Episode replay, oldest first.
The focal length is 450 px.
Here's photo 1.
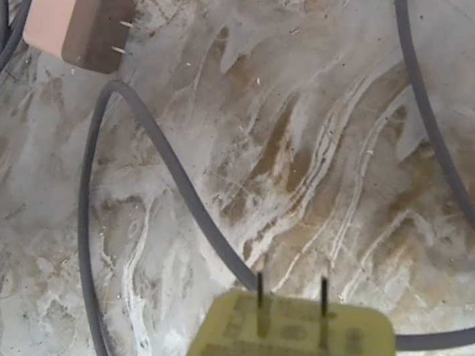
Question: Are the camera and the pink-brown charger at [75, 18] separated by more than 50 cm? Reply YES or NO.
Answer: NO

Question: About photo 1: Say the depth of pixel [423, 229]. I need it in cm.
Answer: Approx. 18 cm

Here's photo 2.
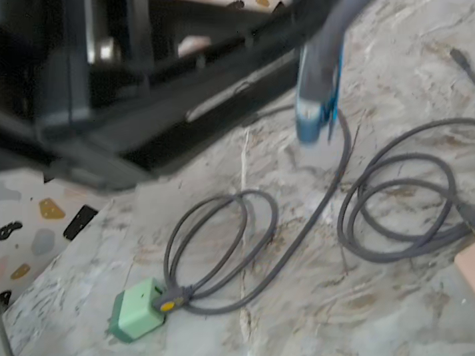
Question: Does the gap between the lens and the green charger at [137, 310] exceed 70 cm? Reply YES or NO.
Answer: NO

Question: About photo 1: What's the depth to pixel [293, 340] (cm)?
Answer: Approx. 8 cm

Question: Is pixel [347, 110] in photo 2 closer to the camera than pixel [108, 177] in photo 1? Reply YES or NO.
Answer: NO

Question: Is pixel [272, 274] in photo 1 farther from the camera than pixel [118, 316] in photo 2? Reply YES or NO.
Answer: NO

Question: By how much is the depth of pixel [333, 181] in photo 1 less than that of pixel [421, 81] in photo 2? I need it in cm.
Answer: 26 cm

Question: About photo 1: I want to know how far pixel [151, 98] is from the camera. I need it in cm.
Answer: Approx. 24 cm

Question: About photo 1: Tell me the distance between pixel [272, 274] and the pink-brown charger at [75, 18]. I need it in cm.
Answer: Approx. 15 cm

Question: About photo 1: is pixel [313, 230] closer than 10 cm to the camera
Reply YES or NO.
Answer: NO

